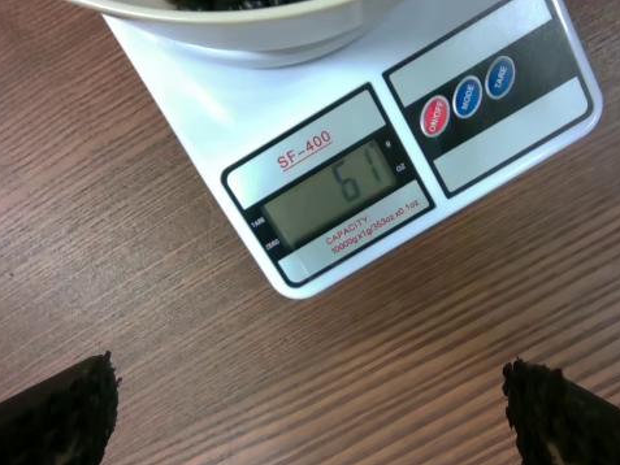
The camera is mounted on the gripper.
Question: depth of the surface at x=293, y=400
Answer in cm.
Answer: about 19.4 cm

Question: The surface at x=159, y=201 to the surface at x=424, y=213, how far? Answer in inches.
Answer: about 4.5 in

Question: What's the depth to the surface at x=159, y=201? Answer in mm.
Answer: about 186 mm

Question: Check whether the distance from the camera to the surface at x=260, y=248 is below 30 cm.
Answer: yes

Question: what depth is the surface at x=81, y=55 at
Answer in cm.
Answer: about 18.2 cm

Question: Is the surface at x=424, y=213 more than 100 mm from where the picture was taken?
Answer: yes

